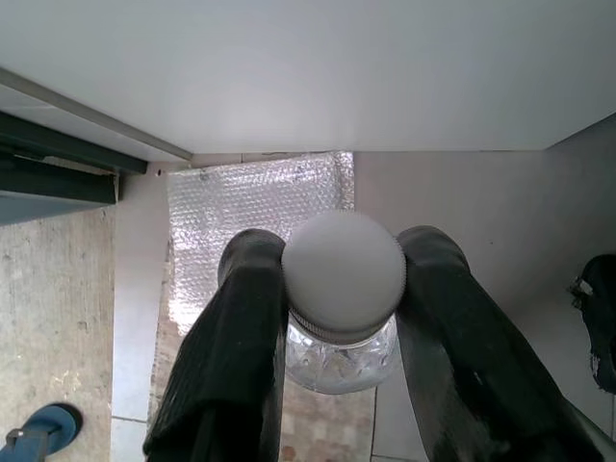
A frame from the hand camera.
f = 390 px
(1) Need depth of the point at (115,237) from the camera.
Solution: 73.0cm
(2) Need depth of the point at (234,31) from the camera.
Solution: 25.7cm
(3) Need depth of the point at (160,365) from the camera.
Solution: 71.0cm
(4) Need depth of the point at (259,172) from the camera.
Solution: 65.6cm
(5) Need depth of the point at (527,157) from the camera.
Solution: 58.8cm
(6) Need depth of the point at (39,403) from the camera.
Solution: 83.7cm
